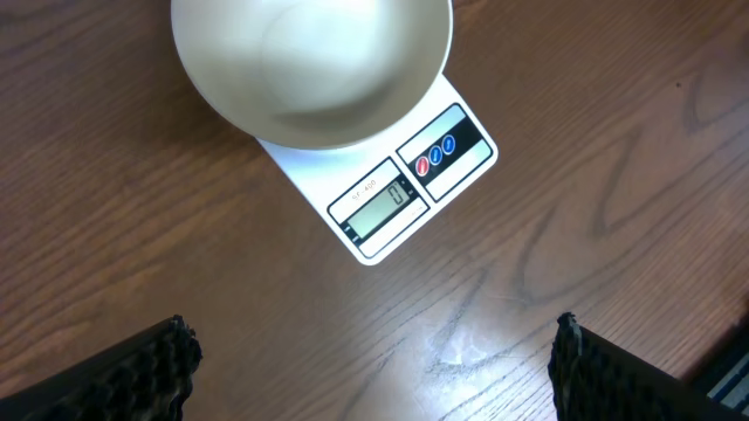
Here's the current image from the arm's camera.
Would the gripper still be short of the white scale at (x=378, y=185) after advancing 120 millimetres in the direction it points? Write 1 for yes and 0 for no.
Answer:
1
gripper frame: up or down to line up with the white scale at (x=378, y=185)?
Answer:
down
